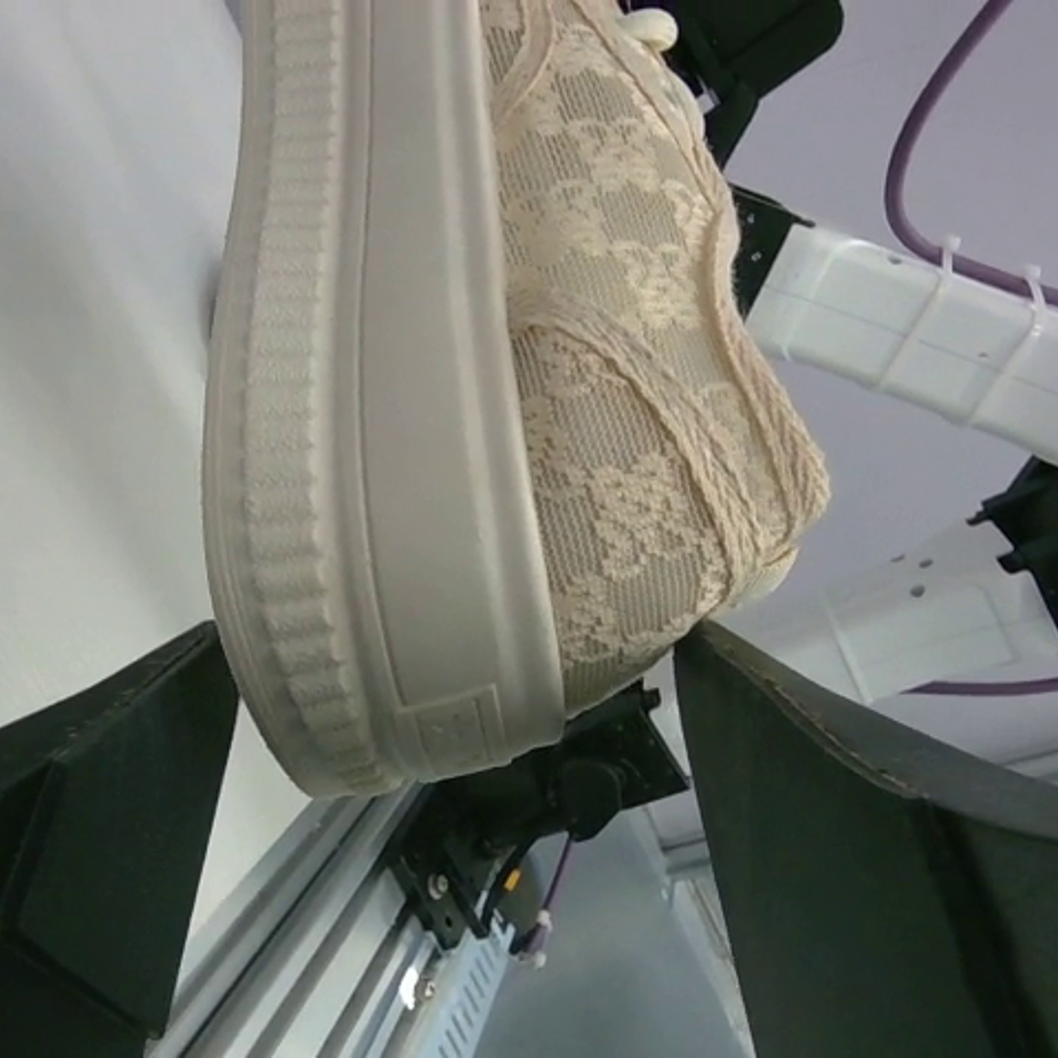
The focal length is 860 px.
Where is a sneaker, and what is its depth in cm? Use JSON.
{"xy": [508, 452], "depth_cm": 10.9}
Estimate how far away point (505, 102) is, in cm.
12.9
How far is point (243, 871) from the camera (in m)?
0.373
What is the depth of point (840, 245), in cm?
35.0
